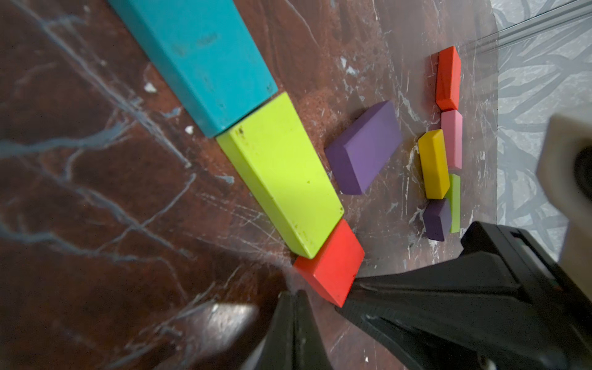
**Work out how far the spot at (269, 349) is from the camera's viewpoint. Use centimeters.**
6.4 cm.

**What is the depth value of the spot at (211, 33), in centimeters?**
About 6.3 cm.

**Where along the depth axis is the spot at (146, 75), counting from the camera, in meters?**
It's roughly 0.065 m from the lens.

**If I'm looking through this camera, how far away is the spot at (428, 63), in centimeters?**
Roughly 21.9 cm from the viewpoint.

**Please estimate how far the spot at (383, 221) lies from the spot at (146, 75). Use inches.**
Looks like 6.3 in.

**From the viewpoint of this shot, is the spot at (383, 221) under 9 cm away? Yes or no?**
no

